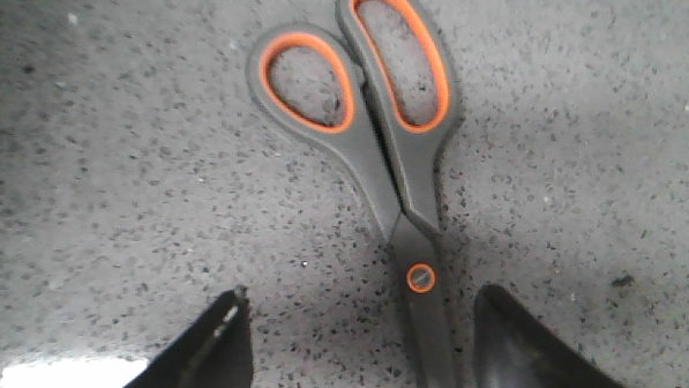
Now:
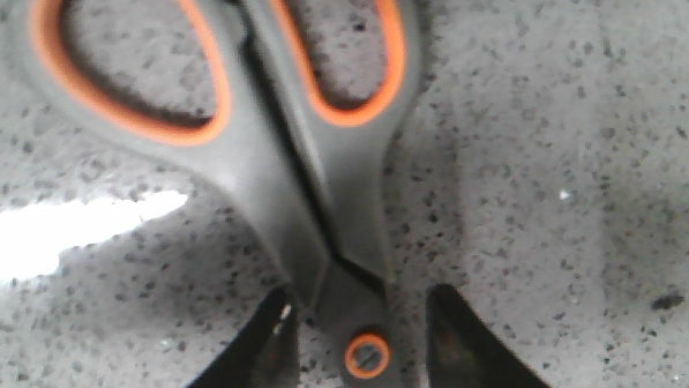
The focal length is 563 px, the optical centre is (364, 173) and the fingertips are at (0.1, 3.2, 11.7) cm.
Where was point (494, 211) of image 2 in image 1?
[502, 204]
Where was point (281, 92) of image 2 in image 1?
[379, 115]
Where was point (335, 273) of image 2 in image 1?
[403, 221]
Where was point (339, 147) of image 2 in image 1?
[410, 144]
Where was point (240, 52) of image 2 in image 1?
[360, 89]
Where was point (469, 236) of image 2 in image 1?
[485, 218]
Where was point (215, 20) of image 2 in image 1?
[349, 69]
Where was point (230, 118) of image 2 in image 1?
[351, 121]
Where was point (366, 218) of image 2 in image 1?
[423, 190]
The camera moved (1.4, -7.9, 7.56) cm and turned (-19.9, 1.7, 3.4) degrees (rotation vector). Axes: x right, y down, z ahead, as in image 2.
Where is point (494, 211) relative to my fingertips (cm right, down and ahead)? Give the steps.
Match in image 1: (502, 204)
Lens distortion: small
Without the rotation = (502, 204) rotated by (19.9, -1.7, -3.4) degrees = (486, -4)
Parallax in y = -4 - 211 = -215 px
Pixels from centre = -4 - 173 = -177 px
Depth = (focal length * move down - pixels from centre * move ahead) / parallax = (563 * (-7.9) - (-177) * 7.56) / (-215) = (-4447.7 - (-1338.12)) / (-215) = -3109.58 / (-215) = 14.5 cm
Right of the camera = (x - centre x) * depth / focal length = (494 - 364) * 14.5 / 563 = 3.3 cm
Down from the camera = (y - centre y) * depth / focal length = (211 - 173) * 14.5 / 563 = 1.0 cm
From the fingertips = (right, down, depth) - fingertips = (3.3, 1.0, 14.5) - (0.1, 3.2, 11.7) = (3.2, -2.2, 2.8) cm
Is that point where the fingertips would close? no
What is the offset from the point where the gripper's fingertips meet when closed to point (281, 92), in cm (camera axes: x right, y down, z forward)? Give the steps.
Match in image 1: (379, 115)
Lens distortion: small
Without the rotation = (379, 115) rotated by (19.9, -1.7, -3.4) degrees = (353, -99)
Parallax in y = -99 - 92 = -191 px
Pixels from centre = -99 - 173 = -272 px
Depth = (focal length * move down - pixels from centre * move ahead) / parallax = (563 * (-7.9) - (-272) * 7.56) / (-191) = (-4447.7 - (-2056.32)) / (-191) = -2391.38 / (-191) = 12.5 cm
Right of the camera = (x - centre x) * depth / focal length = (281 - 364) * 12.5 / 563 = -1.8 cm
Down from the camera = (y - centre y) * depth / focal length = (92 - 173) * 12.5 / 563 = -1.8 cm
From the fingertips = (right, down, depth) - fingertips = (-1.8, -1.8, 12.5) - (0.1, 3.2, 11.7) = (-1.9, -5.0, 0.8) cm
Is that point where the fingertips would close? no
